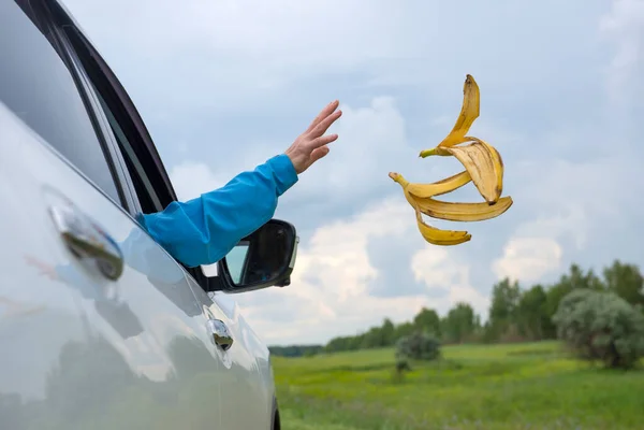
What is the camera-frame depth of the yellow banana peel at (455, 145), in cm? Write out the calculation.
Edge pixels: (469, 74), (433, 244)
True size parallel to the image plane ≈ 39.7 cm
Size in pixels = √((469 − 433)² + (244 − 74)²) = 174 px
Focal length ≈ 770 px
Depth = focal length × true size ÷ size in pixels = 770 × 39.7 ÷ 174 = 175.7 cm
